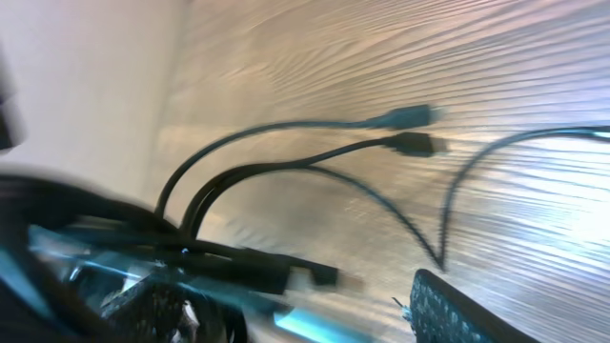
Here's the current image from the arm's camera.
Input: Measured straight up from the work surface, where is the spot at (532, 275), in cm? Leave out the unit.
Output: 0.0
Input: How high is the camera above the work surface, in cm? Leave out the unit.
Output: 29.2
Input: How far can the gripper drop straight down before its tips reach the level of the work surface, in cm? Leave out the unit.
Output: 22.1
